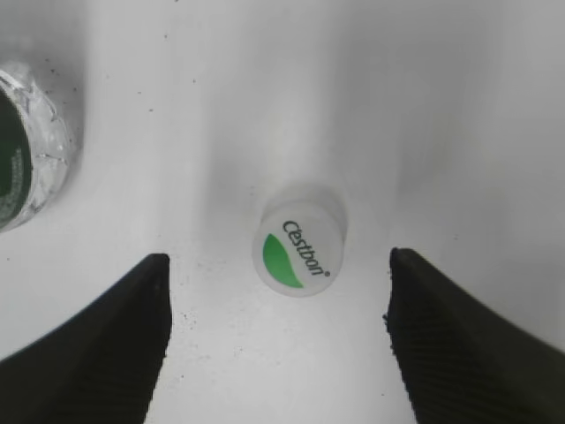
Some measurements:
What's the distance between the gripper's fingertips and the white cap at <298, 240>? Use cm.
approximately 2.5 centimeters
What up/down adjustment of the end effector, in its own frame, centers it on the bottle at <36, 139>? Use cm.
up by 3.3 centimeters
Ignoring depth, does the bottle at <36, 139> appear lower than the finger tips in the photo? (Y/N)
N
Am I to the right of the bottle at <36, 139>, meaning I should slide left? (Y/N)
Y
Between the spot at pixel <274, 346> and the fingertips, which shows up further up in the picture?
the fingertips
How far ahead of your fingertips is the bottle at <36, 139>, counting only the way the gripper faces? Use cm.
approximately 3.5 centimeters
